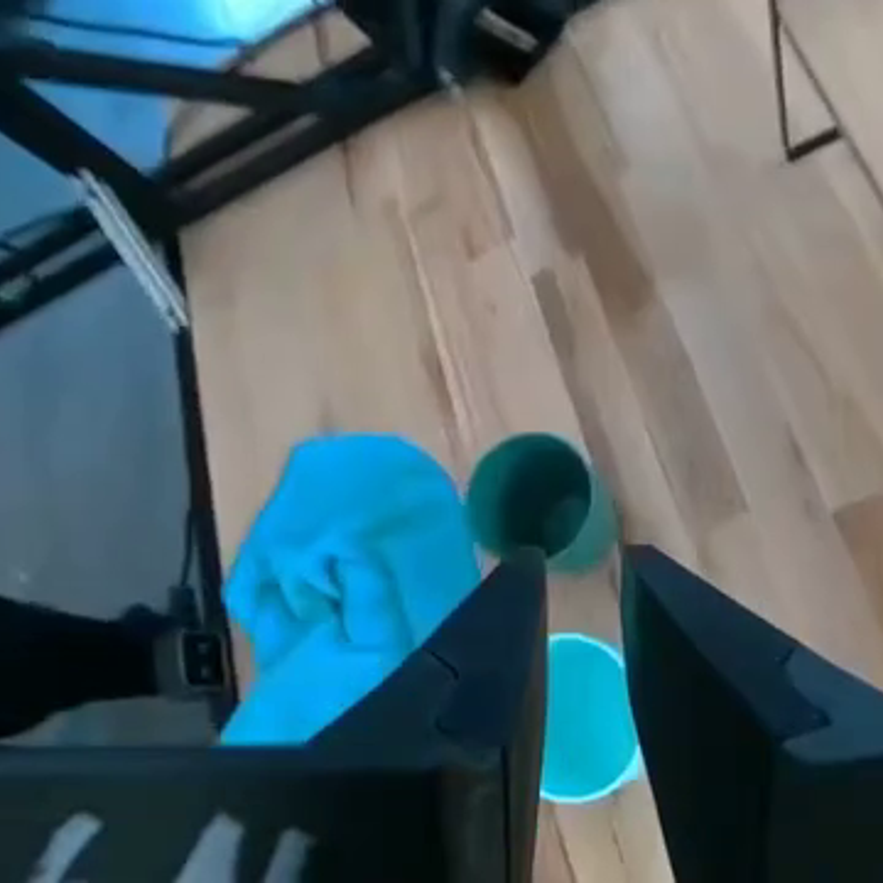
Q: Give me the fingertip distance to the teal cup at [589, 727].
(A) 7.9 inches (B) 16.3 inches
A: (B)
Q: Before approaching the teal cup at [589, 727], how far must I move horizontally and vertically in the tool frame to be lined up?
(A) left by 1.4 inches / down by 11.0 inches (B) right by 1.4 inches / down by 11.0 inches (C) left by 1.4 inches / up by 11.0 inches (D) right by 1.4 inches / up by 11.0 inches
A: (B)
